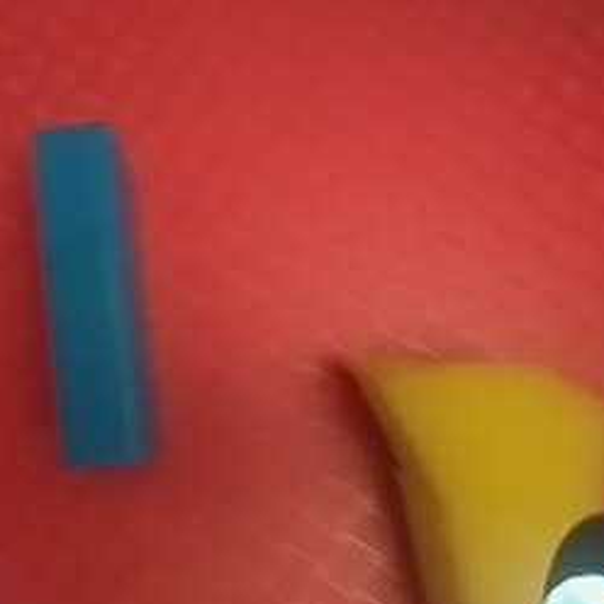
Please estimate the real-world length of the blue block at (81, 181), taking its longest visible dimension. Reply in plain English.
The physical length of the blue block at (81, 181) comes to roughly 0.062 m.
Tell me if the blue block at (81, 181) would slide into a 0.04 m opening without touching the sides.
yes
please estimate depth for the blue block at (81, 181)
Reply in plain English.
The blue block at (81, 181) has a depth from the camera of 0.148 m.
